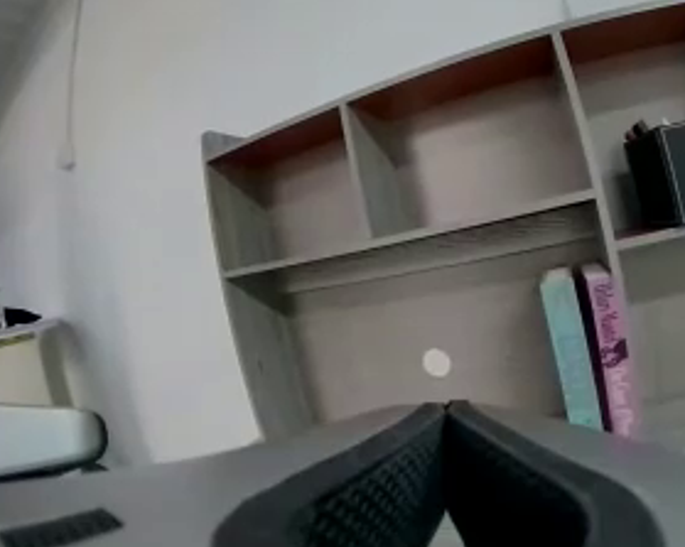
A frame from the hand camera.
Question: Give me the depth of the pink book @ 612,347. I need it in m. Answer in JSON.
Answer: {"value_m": 0.334}

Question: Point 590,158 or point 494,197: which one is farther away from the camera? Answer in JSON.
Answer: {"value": "point 494,197"}

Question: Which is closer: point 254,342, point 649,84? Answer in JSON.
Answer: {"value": "point 649,84"}

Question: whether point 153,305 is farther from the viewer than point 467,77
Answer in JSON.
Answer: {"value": true}

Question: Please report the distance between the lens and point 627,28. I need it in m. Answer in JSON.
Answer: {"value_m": 0.312}

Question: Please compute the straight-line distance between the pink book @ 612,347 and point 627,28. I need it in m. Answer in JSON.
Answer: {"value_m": 0.404}

